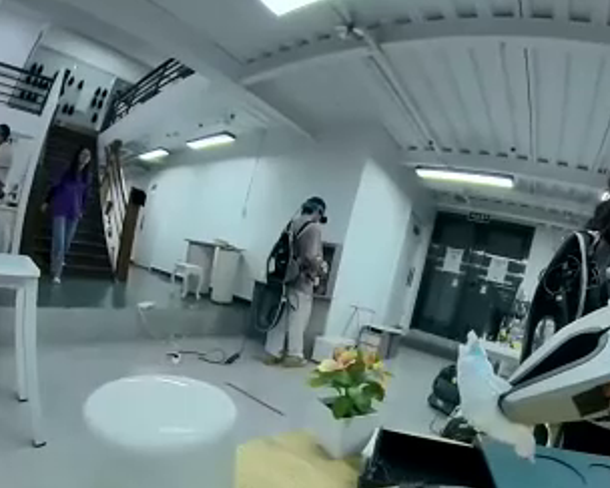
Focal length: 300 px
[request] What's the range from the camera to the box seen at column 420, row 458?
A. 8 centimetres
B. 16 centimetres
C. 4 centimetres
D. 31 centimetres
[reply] D.
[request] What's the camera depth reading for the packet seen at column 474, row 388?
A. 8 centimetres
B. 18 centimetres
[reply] B.
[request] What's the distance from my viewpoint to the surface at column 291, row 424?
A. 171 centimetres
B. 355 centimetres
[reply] A.
